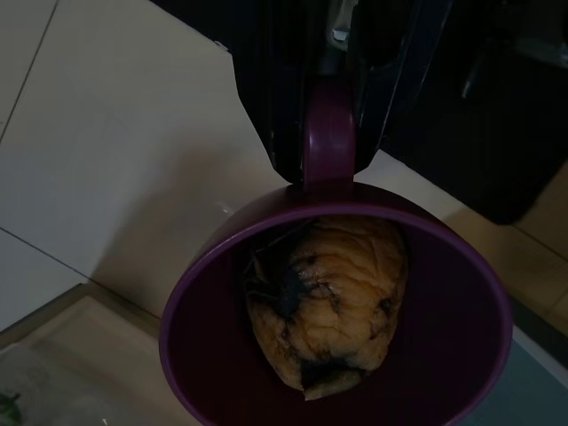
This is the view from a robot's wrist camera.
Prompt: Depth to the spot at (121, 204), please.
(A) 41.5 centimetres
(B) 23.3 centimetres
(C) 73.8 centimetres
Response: C

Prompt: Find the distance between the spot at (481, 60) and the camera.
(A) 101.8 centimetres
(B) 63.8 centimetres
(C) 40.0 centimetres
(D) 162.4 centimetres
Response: B

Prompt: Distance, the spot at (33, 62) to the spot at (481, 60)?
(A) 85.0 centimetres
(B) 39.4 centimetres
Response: A

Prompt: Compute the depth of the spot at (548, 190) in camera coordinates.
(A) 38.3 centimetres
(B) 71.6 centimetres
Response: B

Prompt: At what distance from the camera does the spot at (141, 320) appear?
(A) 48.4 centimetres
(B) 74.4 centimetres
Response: B

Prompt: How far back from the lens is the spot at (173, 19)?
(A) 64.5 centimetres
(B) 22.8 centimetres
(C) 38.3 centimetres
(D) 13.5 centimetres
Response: A

